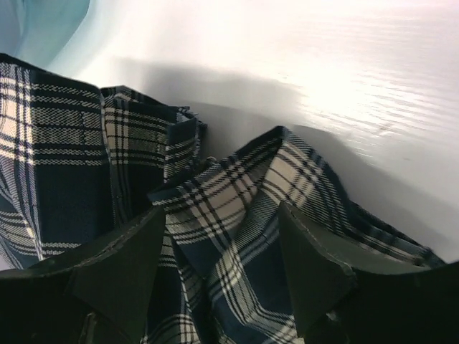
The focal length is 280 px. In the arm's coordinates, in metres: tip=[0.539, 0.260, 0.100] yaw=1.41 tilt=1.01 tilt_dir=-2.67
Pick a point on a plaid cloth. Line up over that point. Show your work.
Plaid cloth: at (224, 225)
Going straight down, the gripper lands at: (248, 203)
Offset right in the image: about -0.011 m
Offset up in the image: about -0.013 m
Image right, in the arm's axes = (cos(yaw), sin(yaw)) = (cos(1.41), sin(1.41)) = (0.160, 0.987)
Image up, in the arm's axes = (-sin(yaw), cos(yaw)) = (-0.987, 0.160)
Move = offset right * image right + offset up * image up = -0.011 * (0.160, 0.987) + (-0.013) * (-0.987, 0.160) = (0.011, -0.013) m
Target = tip + move = (0.539, 0.260) + (0.011, -0.013) = (0.550, 0.247) m
Length of the move = sqrt(0.011^2 + (-0.013)^2) = 0.017 m
Lined up already (within 0.02 m)? 0.017 < 0.02, so yes
